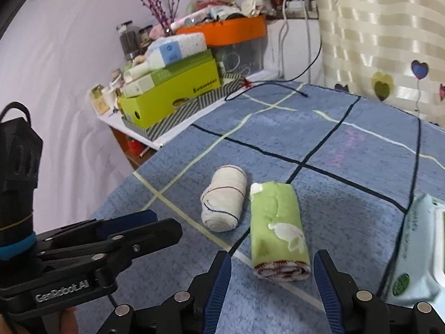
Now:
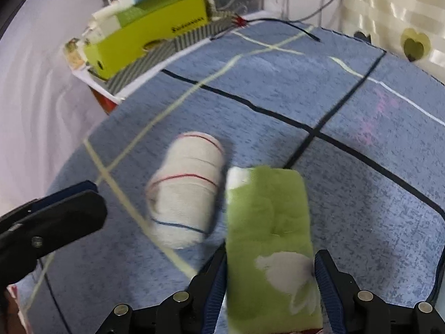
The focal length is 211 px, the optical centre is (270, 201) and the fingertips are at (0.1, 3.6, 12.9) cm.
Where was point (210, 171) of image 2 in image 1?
[240, 186]
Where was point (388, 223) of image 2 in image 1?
[352, 212]
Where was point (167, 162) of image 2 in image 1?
[213, 181]
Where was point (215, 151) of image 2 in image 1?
[242, 176]
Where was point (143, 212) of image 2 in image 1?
[193, 216]
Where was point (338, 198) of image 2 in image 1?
[318, 201]
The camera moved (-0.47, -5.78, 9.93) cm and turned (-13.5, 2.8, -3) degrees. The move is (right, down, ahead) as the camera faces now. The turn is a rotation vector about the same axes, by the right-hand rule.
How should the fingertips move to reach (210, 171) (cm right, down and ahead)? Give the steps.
Match in image 1: (240, 186)
Lens distortion: small
Without the rotation = (240, 186) rotated by (13.5, -2.8, 3) degrees = (230, 132)
Disparity in y = 132 - 171 = -39 px
Pixels from centre = 132 - 201 = -69 px
Depth = (focal length × move down - pixels from centre × move ahead) / disparity = (211 × (-5.78) - (-69) × 9.93) / (-39) = (-1219.58 - (-685.17)) / (-39) = -534.41 / (-39) = 13.7 cm
Right of the camera = (x - centre x) × depth / focal length = (210 - 270) × 13.7 / 211 = -3.9 cm
Down from the camera = (y - centre y) × depth / focal length = (171 - 201) × 13.7 / 211 = -1.9 cm
From the fingertips = (right, down, depth) - fingertips = (-3.9, -1.9, 13.7) - (0.1, 3.6, 12.9) = (-4.0, -5.5, 0.8) cm
Is that point where the fingertips would close? no
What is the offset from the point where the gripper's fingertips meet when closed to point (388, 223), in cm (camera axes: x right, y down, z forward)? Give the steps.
Match in image 1: (352, 212)
Lens distortion: large, but it mostly cancels out here
Without the rotation = (352, 212) rotated by (13.5, -2.8, 3) degrees = (342, 166)
Disparity in y = 166 - 223 = -57 px
Pixels from centre = 166 - 201 = -35 px
Depth = (focal length × move down - pixels from centre × move ahead) / disparity = (211 × (-5.78) - (-35) × 9.93) / (-57) = (-1219.58 - (-347.55)) / (-57) = -872.03 / (-57) = 15.3 cm
Right of the camera ≈ 9.6 cm
Down from the camera ≈ 1.8 cm
From the fingertips = (right, down, depth) - fingertips = (9.6, 1.8, 15.3) - (0.1, 3.6, 12.9) = (9.5, -1.8, 2.4) cm
Is that point where the fingertips would close? no
